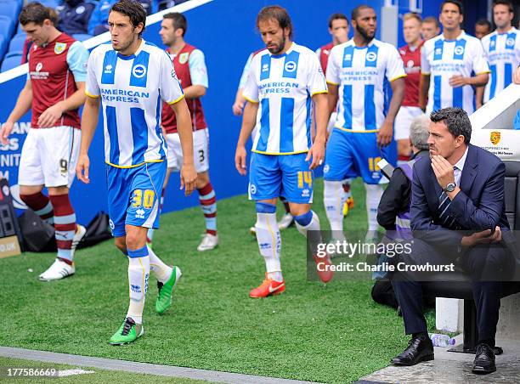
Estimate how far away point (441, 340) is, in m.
5.723
